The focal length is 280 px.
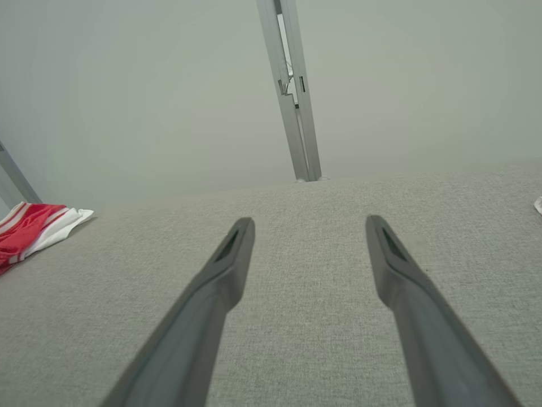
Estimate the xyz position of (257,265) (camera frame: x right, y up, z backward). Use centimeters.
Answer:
(-1.4, -6.5, -29.3)

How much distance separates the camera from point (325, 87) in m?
0.640

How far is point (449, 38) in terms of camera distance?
52.7cm

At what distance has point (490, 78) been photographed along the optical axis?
541mm

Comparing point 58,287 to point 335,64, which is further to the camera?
point 335,64

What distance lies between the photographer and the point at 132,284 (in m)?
0.319

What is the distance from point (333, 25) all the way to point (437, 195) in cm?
44.6

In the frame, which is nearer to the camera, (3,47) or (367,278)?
(367,278)

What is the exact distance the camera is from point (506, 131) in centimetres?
58.2

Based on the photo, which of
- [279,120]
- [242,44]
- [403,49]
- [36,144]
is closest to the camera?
[403,49]

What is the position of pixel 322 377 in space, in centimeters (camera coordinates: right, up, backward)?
(3.5, -11.8, -18.6)

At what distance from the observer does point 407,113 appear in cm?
62.1

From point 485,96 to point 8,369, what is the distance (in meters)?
0.863

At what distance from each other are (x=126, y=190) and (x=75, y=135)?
0.698 ft

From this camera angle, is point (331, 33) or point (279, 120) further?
point (279, 120)

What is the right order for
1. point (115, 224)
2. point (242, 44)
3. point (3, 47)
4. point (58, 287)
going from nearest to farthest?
point (58, 287) → point (115, 224) → point (242, 44) → point (3, 47)

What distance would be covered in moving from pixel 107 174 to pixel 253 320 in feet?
2.887

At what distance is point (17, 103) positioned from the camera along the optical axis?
0.873 m

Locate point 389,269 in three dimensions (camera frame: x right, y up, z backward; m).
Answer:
(0.035, -0.020, -0.080)

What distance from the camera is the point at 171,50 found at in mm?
682

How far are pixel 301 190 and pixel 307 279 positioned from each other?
7.53 inches

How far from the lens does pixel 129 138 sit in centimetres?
84.4

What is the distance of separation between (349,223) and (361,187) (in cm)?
9.6
